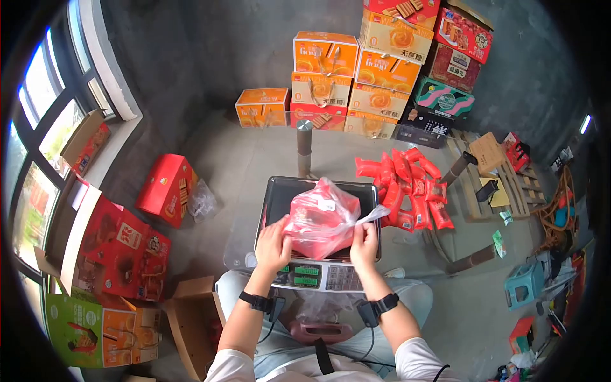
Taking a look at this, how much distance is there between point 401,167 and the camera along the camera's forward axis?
0.634 metres

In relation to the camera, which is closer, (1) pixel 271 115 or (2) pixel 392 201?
(2) pixel 392 201

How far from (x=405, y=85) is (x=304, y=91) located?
0.699 meters

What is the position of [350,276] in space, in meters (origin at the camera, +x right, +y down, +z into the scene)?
(0.130, 0.252, 0.497)

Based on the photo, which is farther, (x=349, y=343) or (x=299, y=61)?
(x=299, y=61)

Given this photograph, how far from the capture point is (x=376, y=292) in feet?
1.267

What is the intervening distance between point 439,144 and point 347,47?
130.3 centimetres

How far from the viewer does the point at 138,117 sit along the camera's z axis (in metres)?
0.898

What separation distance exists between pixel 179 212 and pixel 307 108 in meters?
1.142

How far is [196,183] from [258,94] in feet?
2.748

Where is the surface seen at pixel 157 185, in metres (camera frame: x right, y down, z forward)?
(-0.896, -0.004, 0.946)

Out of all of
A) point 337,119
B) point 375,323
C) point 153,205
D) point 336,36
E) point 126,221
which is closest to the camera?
point 375,323

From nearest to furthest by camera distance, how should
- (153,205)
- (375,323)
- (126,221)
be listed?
(375,323)
(126,221)
(153,205)

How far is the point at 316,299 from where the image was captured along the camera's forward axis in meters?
0.846

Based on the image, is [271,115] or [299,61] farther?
[271,115]

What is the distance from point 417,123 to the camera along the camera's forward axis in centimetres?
131.1

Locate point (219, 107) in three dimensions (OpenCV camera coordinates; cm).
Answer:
(-80.4, -75.4, 163.1)

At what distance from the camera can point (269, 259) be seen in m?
0.429

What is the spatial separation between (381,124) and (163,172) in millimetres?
1583

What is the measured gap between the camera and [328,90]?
121.5 centimetres

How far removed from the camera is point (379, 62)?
3.067 feet

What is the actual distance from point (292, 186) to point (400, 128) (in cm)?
122.2

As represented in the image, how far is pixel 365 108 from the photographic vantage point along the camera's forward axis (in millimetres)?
1297
